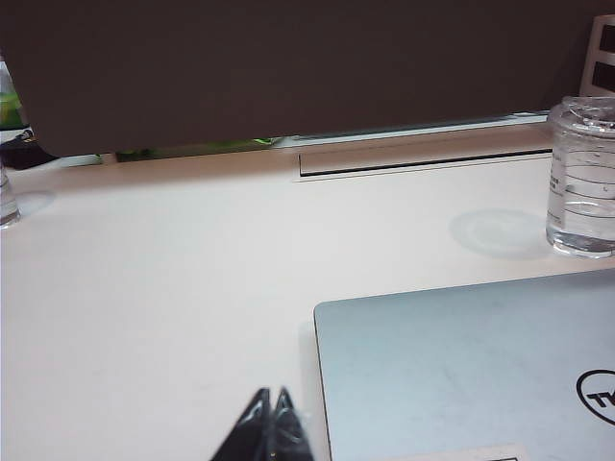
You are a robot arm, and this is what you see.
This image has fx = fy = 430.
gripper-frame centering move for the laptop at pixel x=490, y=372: right: 11 centimeters / down: 12 centimeters
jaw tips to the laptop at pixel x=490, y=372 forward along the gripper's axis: 12 centimeters
